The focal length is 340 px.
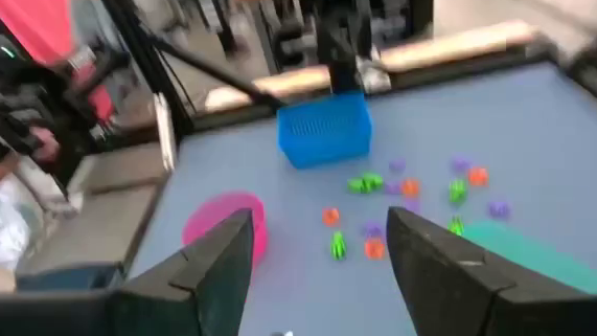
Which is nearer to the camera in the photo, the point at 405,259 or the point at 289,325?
the point at 405,259

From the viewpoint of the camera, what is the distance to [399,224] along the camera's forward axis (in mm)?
97

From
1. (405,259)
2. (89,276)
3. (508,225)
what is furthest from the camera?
(89,276)

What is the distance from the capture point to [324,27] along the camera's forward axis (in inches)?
17.47

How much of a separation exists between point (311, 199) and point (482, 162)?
9.69 inches

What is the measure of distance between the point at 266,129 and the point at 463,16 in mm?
1906

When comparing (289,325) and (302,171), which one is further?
(302,171)

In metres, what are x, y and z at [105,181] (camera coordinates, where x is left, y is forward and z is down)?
(0.433, 0.745, 0.030)

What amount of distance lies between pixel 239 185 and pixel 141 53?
33.1 centimetres

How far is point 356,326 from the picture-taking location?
355mm

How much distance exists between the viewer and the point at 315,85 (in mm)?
782

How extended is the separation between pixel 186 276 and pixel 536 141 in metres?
0.560

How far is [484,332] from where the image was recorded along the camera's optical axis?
63 millimetres

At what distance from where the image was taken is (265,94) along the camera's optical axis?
0.744 m

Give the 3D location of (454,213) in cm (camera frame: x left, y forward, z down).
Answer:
(-19.5, 43.2, 5.6)

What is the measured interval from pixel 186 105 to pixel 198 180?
24.8cm

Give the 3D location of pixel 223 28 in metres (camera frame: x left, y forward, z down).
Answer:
(0.594, 2.677, -1.095)

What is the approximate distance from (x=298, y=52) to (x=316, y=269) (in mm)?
298

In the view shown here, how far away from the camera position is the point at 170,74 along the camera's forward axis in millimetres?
705

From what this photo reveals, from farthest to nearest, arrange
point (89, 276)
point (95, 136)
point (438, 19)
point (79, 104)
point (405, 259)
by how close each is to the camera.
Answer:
point (438, 19)
point (95, 136)
point (79, 104)
point (89, 276)
point (405, 259)

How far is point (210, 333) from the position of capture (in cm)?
7.0

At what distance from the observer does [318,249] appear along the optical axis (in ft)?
1.442
